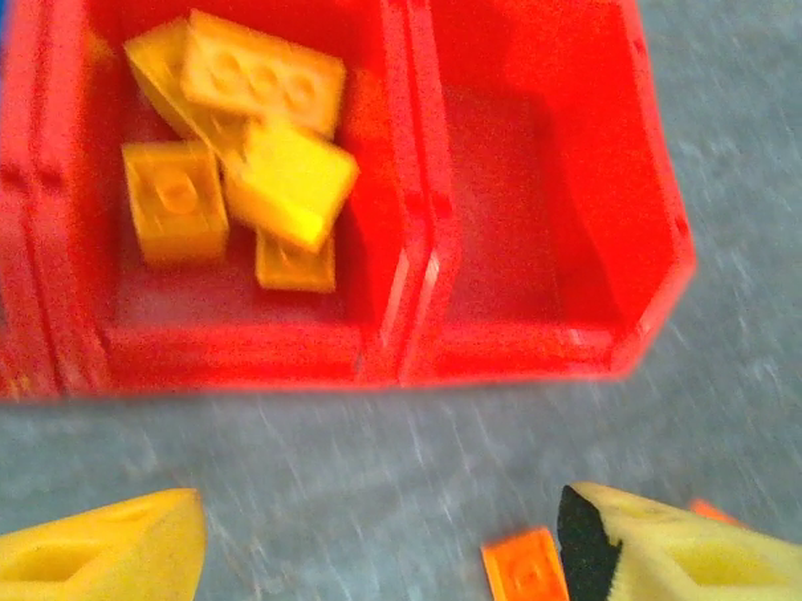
Sideways adjustment for the orange square brick at 524,564?
1. 6.6 cm right
2. 6.6 cm left

1.

Sideways adjustment for the yellow lego at 243,72?
1. 5.7 cm left
2. 5.7 cm right

1.

Sideways adjustment for the yellow brick at 293,182?
1. 3.2 cm right
2. 3.2 cm left

2.

How far away along the pointing direction is the yellow brick at 293,182 from the gripper fingertips?
1. 24.9 cm
2. 12.6 cm
3. 48.9 cm

2.

Up or down, going by the wrist camera, to point the end effector at the orange square brick at 524,564?
1. up
2. down

2.

Measured only along the gripper's pointing direction, how far away from the fingertips is the yellow lego at 243,72?
1. 17.0 cm
2. 8.4 cm
3. 69.5 cm
4. 34.4 cm

1.

The yellow lego at 243,72 - up or down from the gripper's centerline in the wrist image?
1. down
2. up

2.

